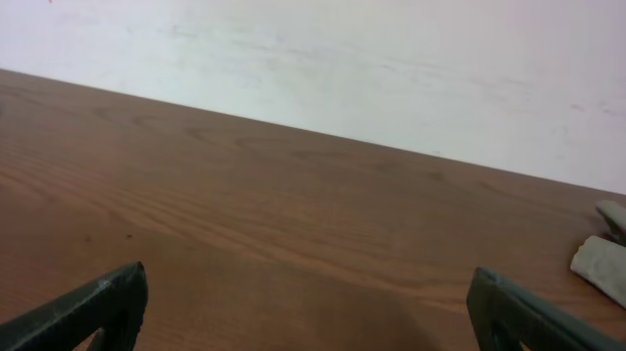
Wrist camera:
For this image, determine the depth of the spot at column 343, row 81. It's about 0.565 metres away.
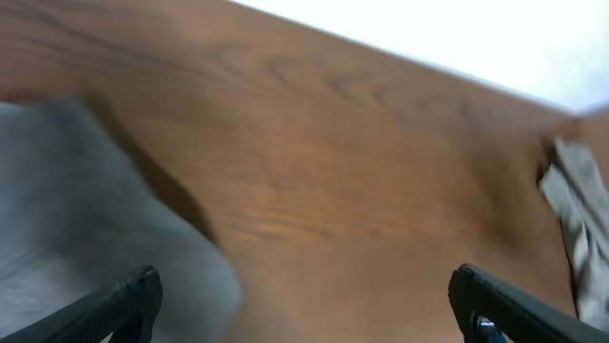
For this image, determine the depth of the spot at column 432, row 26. It's about 0.531 metres away.
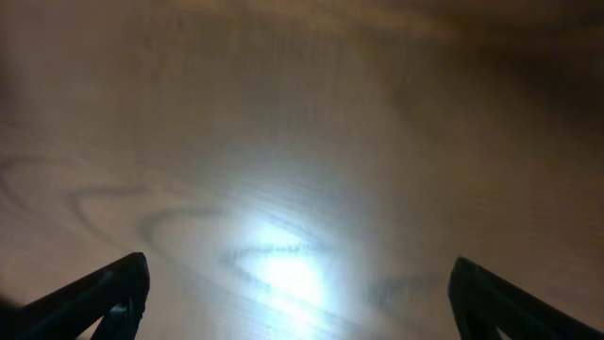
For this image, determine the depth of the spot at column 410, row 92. It's about 0.239 metres away.
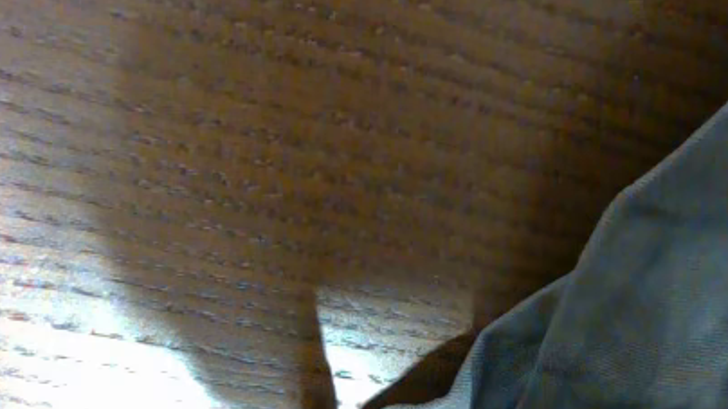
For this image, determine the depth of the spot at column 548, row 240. It's about 0.085 metres away.
